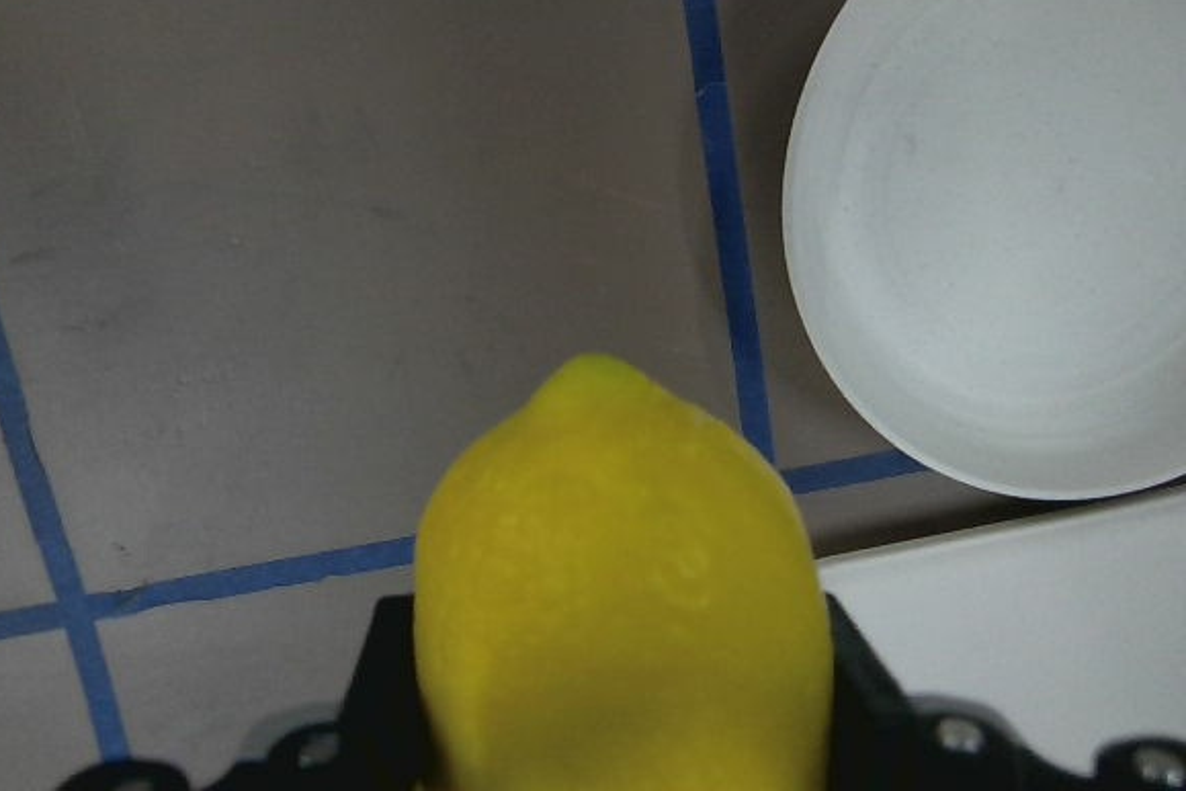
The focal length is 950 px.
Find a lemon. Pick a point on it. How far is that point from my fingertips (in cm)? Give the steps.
Where the fingertips would meet: pixel (604, 642), depth: about 16.0 cm
Lemon: pixel (623, 636), depth: about 12.4 cm
Ahead = object depth - fingertip depth = 12.4 - 16.0 = -3.6 cm
Right of the fingertips: about 0.0 cm
Down from the fingertips: about -1.4 cm
Distance = sqrt(ahead^2 + right^2 + down^2) = sqrt((-3.6)^2 + 0.0^2 + (-1.4)^2) = 3.9 cm
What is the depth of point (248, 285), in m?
0.306
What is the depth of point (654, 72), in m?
0.300
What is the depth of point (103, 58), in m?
0.289
